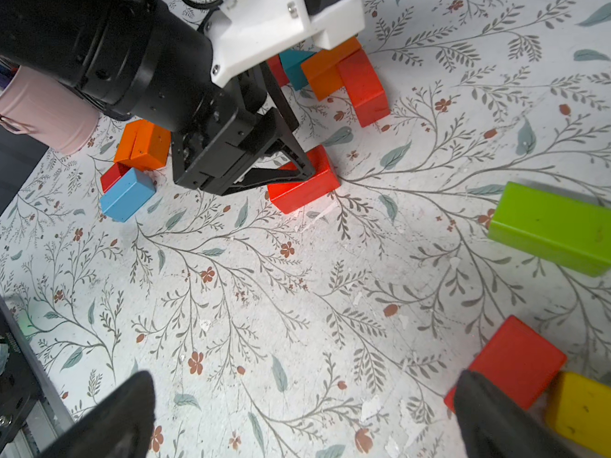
Am I to the right of the green block near (561, 229), meaning I should slide left? Format: JSON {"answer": false}
Fingertips to the red cube near (518, 362), what's the distance, in centimeters? Format: JSON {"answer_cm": 13.1}
Using the camera on my hand, how far up or down is the green block near (561, 229) from where I point, in centimeters? Format: JSON Positive means down. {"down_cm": -0.1}
